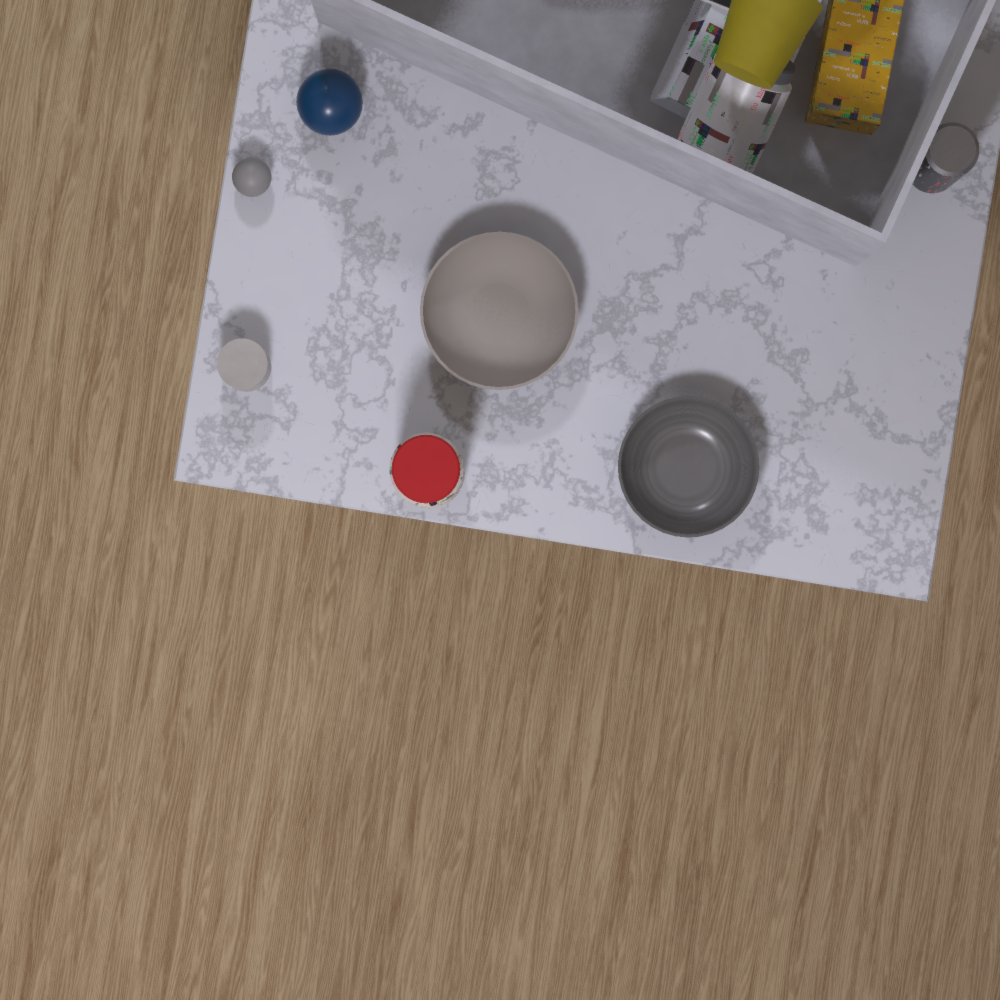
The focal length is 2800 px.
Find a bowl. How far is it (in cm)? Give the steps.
Pixel: (499, 310)
Opposite edges: (420, 311), (577, 311)
Apparent size = 577 - 420 = 157 px
Actual size ≈ 15.7 cm
Depth = focal length * actual size / apparent size = 2800 * 15.7 / 157 = 280.0 cm
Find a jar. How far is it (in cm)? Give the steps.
Pixel: (735, 116)
Opposite edges: (701, 85), (777, 119)
Apparent size = sqrt((777 - 701)^2 + (119 - 85)^2) = 83 px
Actual size ≈ 8.1 cm
Depth = focal length * actual size / apparent size = 2800 * 8.1 / 83 = 273.3 cm
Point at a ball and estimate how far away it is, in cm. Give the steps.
Pixel: (251, 177)
Opposite edges: (232, 177), (271, 177)
Apparent size = 271 - 232 = 39 px
Actual size ≈ 3.9 cm
Depth = focal length * actual size / apparent size = 2800 * 3.9 / 39 = 280.0 cm
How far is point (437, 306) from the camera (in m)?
2.816
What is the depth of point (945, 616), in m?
3.746
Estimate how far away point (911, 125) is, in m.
2.836
